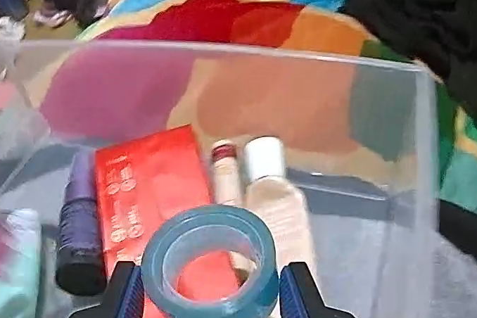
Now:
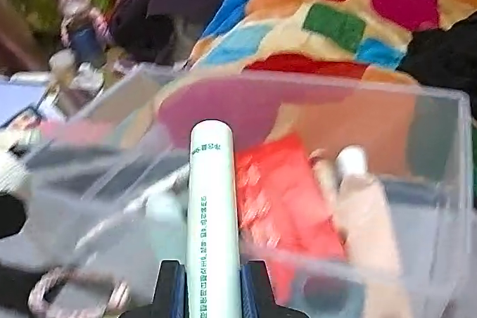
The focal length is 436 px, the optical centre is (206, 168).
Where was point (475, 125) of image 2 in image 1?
[434, 78]
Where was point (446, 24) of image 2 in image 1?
out of view
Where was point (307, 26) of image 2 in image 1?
out of view
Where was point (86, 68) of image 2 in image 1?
[6, 22]
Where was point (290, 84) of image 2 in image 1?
[174, 53]
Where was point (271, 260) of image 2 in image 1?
out of view
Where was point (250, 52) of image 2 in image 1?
out of view
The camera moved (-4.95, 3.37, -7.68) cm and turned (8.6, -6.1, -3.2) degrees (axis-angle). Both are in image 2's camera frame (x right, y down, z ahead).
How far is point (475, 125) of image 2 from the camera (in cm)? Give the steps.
Match in image 1: (434, 78)
Lens distortion: too large to triangulate
Depth ≈ 47.6 cm
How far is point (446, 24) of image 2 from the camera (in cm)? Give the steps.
Match in image 1: out of view, so can't triangulate
Depth ≈ 68.2 cm
